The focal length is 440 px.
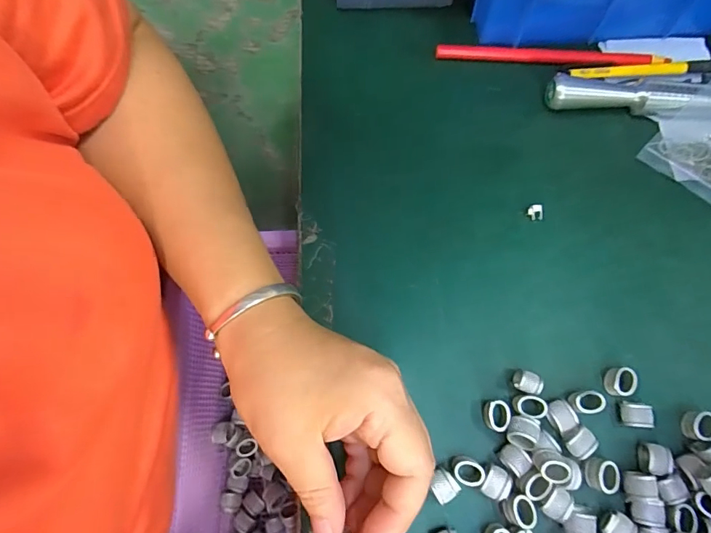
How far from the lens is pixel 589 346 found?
0.890 ft

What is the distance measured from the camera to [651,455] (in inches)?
9.66

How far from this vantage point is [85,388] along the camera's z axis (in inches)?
6.80

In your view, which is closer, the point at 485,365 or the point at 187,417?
the point at 485,365

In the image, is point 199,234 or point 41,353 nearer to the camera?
point 41,353

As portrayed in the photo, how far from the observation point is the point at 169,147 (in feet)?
0.757

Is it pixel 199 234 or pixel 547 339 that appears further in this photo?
pixel 547 339

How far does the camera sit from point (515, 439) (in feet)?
0.797

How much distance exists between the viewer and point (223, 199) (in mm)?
232

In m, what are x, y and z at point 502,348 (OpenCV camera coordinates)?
(0.091, 0.050, 0.272)

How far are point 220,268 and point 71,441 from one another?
0.293ft

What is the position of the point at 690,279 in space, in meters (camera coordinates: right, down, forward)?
(0.215, 0.008, 0.283)

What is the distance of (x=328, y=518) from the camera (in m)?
0.194

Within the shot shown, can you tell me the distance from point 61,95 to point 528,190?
26.8cm

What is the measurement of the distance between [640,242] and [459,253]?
0.118 metres

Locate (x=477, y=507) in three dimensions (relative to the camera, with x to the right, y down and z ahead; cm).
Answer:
(6.8, 13.4, 24.6)

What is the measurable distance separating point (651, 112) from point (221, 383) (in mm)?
371

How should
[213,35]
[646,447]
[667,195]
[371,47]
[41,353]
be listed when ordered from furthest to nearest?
[213,35] → [371,47] → [667,195] → [646,447] → [41,353]

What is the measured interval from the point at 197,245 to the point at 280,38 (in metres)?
1.261

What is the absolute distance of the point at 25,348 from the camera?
14.8cm

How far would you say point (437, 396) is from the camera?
10.46 inches

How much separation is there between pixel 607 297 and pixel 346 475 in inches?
7.62

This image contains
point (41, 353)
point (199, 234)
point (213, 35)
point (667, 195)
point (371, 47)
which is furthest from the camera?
point (213, 35)
